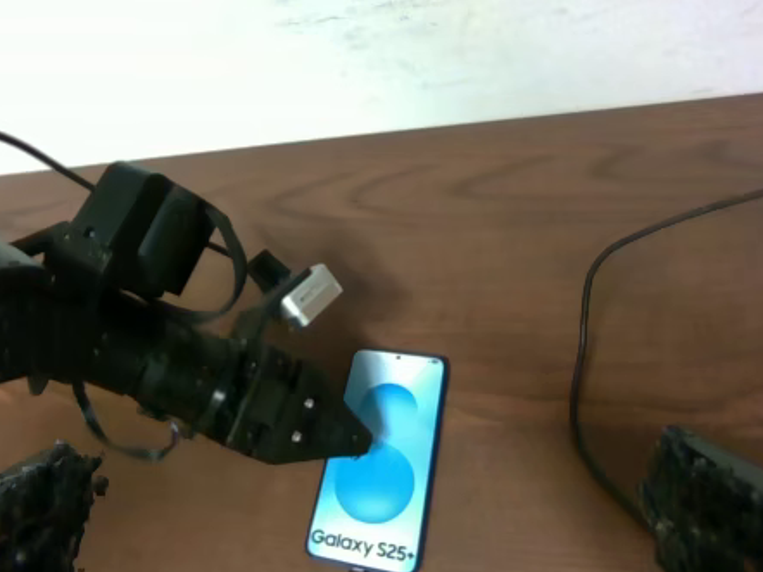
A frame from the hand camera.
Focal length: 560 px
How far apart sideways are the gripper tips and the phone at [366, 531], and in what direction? Right: 0.3 inches
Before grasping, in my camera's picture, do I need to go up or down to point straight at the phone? Down
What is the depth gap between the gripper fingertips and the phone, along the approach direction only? 7.8 inches
